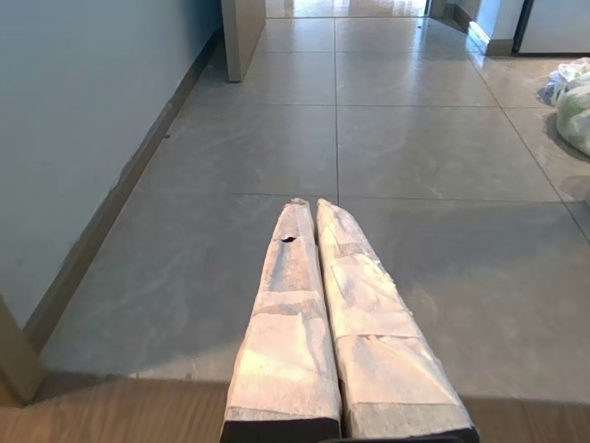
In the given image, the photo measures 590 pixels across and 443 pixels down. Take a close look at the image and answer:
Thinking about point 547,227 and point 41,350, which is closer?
point 41,350

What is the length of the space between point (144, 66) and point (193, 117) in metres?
0.318

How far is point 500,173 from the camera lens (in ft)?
4.698

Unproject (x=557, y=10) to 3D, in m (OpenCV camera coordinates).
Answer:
(1.114, -0.899, 2.097)

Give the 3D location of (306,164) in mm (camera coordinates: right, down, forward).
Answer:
(31, -174, 1474)

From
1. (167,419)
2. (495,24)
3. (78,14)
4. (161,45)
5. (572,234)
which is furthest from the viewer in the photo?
(495,24)

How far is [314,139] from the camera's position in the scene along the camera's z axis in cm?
160.5

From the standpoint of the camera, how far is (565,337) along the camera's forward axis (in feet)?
3.111

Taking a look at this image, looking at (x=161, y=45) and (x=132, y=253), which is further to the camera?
(x=161, y=45)

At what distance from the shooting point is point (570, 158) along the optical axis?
1507 millimetres

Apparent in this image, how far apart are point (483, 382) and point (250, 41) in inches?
71.58

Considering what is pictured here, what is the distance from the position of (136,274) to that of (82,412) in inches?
13.93

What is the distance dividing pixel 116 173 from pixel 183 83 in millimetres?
721

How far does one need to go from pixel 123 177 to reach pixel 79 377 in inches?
24.52

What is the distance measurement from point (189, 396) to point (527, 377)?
0.621 metres

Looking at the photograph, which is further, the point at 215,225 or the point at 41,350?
the point at 215,225

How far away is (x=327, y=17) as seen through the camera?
9.201ft

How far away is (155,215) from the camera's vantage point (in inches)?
49.66

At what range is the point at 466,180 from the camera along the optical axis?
140.4 cm

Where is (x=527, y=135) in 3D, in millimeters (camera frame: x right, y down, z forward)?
(770, -284, 1621)

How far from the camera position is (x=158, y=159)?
149.8 cm

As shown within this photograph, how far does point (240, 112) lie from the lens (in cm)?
178.8

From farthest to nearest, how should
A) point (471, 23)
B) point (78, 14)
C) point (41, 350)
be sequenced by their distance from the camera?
1. point (471, 23)
2. point (78, 14)
3. point (41, 350)
